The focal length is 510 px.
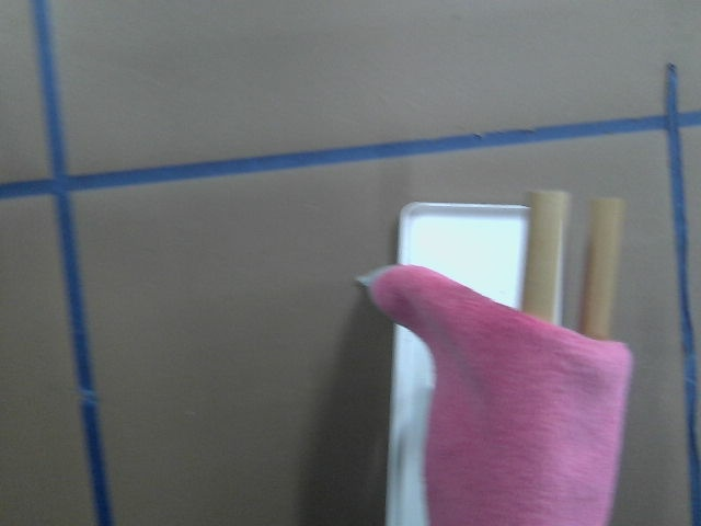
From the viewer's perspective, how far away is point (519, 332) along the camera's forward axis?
0.199 metres

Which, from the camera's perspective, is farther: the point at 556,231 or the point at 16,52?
the point at 16,52

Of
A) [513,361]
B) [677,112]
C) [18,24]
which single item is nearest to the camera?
[513,361]

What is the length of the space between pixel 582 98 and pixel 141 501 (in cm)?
39.1

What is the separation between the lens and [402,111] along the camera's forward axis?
329 mm

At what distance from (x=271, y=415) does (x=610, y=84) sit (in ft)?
1.029

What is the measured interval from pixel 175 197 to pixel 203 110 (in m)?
0.058

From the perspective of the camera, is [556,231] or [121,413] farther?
[121,413]

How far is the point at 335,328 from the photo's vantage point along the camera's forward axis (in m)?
0.333

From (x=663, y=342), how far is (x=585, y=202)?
112 millimetres

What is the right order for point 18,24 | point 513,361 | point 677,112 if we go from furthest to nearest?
1. point 677,112
2. point 18,24
3. point 513,361

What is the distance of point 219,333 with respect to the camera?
0.328m

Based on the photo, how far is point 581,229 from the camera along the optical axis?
0.342 metres

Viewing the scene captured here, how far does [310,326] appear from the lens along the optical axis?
1.090 feet

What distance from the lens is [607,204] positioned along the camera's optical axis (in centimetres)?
23.0

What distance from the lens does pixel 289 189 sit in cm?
32.7

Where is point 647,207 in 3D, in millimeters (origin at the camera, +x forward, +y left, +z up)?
(344, -201, 39)

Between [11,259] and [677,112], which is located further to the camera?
[677,112]

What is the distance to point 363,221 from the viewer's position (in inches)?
13.04

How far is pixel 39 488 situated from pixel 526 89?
0.407 meters

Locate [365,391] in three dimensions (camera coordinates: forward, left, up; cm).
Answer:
(33.7, -0.9, -8.3)

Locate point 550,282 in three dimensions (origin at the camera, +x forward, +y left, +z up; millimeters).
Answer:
(203, -79, -6)

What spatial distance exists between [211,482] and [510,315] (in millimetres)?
235
